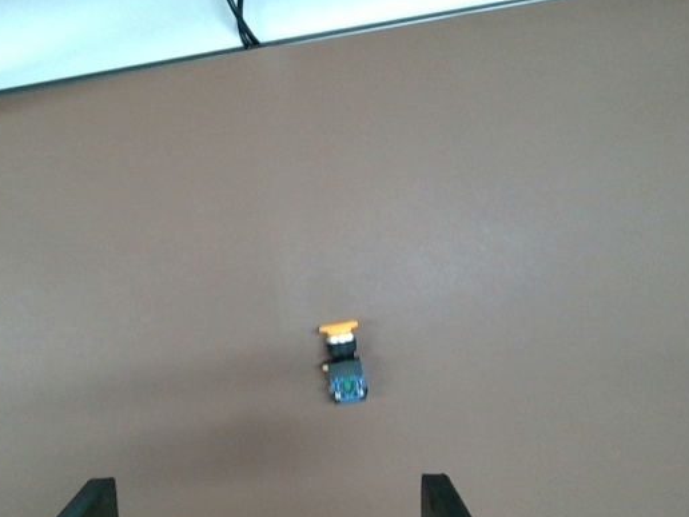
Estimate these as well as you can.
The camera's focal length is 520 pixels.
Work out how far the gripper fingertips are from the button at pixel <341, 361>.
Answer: Something like 34.6 centimeters.
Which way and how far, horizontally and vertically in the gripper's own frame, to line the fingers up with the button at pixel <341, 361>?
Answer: The gripper should go 5.1 centimeters to the right and 4.2 centimeters down.
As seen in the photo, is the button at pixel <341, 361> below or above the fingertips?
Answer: The button at pixel <341, 361> appears above the fingertips in the photo.
